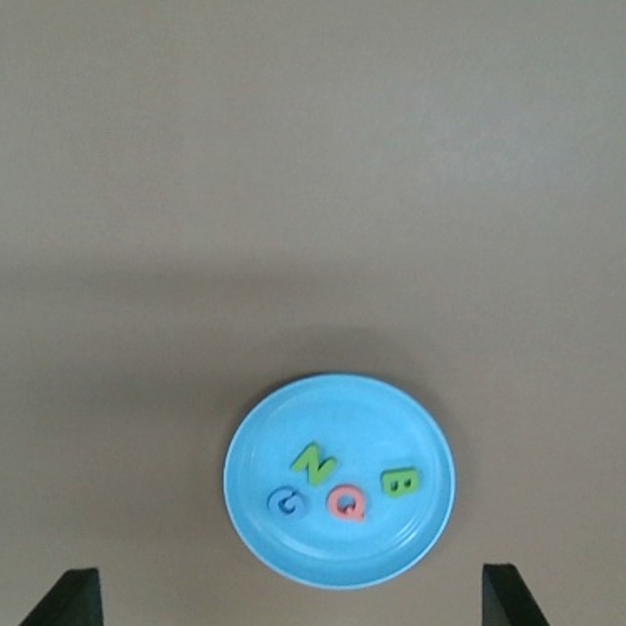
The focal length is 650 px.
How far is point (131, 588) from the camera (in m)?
0.605
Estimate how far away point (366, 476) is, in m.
0.569
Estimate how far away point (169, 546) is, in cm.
59.5
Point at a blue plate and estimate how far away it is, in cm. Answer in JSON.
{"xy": [339, 481], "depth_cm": 57.1}
